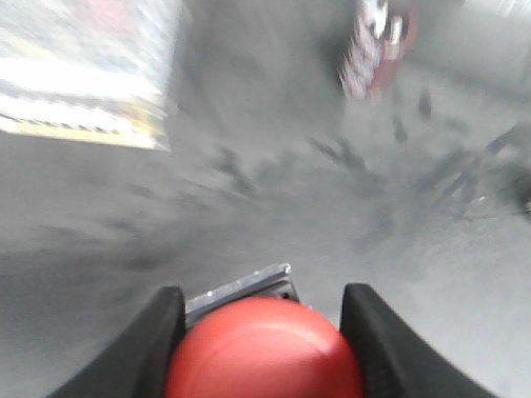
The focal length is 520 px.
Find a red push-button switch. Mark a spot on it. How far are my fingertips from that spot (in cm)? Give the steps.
Where the fingertips would meet: at (267, 321), depth ≈ 12.0 cm
Red push-button switch: at (264, 384), depth ≈ 9.1 cm
Ahead = object depth − fingertip depth = 9.1 − 12.0 = -2.9 cm
Right of the fingertips ≈ 0.0 cm
Down from the fingertips ≈ 0.4 cm
Distance = √(ahead² + right² + down²) = √((-2.9)² + 0.0² + 0.4²) = 2.9 cm
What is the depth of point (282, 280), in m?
0.138
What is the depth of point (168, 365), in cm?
9.5
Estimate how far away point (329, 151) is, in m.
0.332
